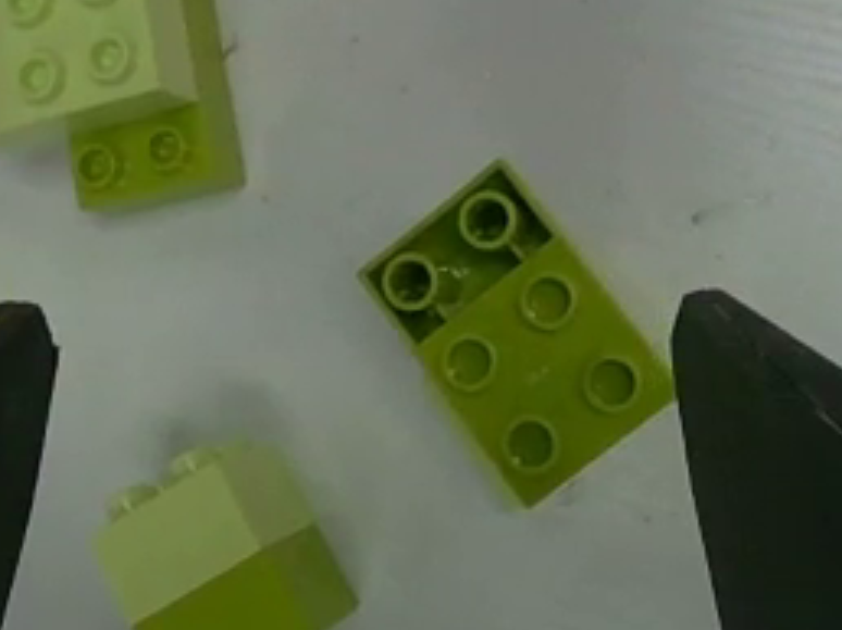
**Question:** Which is nearer the right edge of the frame, the lime yellow-green studded plastic brick near (533, 357) or the green brick near (132, 164)?
[A] the green brick [B] the lime yellow-green studded plastic brick
**Answer:** B

**Question:** Counting the green brick near (132, 164) and the lime yellow-green studded plastic brick near (533, 357), how many lie further left in the image than the lime yellow-green studded plastic brick near (533, 357): none or one?
[A] none [B] one
**Answer:** B

